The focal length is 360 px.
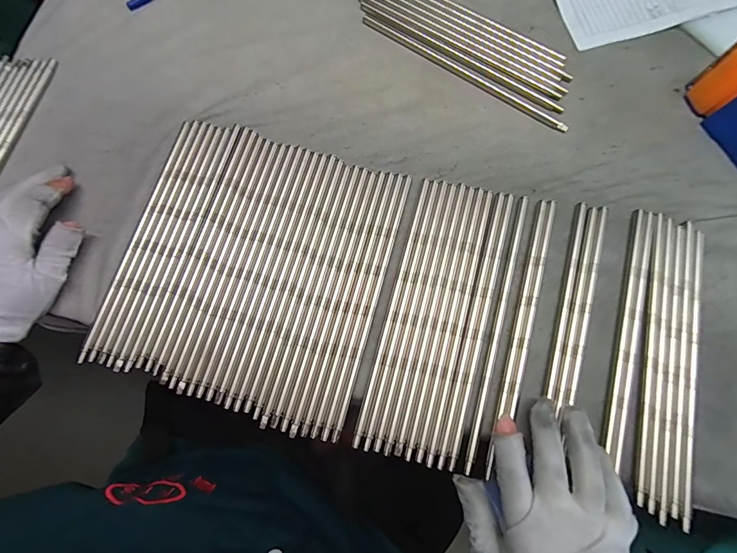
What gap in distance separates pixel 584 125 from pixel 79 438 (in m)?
0.85

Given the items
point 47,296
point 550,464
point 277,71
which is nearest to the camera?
point 550,464

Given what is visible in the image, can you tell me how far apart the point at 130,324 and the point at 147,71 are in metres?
0.26

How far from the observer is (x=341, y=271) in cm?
30.3

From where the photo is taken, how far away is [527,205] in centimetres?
31.4

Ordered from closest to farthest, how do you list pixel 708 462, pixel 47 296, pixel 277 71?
pixel 708 462, pixel 47 296, pixel 277 71

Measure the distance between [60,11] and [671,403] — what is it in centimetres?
67.9

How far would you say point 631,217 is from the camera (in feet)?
1.02

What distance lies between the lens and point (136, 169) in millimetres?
334

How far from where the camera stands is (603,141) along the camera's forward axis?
0.33 meters

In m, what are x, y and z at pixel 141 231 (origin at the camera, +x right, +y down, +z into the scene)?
(-0.198, -0.039, 0.316)

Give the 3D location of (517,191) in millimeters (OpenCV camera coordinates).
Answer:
(131, -74, 318)

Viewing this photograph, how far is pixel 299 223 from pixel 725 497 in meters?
0.38

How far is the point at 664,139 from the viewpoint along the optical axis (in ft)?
1.08

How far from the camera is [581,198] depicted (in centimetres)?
31.6

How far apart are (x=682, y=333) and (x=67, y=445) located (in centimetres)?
84.9

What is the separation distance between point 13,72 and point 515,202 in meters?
0.51

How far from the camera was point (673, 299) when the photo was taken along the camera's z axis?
0.29m

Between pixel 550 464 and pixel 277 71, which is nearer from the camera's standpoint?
pixel 550 464

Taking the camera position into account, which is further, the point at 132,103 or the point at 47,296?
the point at 132,103

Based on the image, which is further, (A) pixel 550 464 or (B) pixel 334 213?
(B) pixel 334 213

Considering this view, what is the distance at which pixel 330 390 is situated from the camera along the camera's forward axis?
279mm

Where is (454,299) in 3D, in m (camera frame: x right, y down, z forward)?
(0.070, 0.019, 0.294)
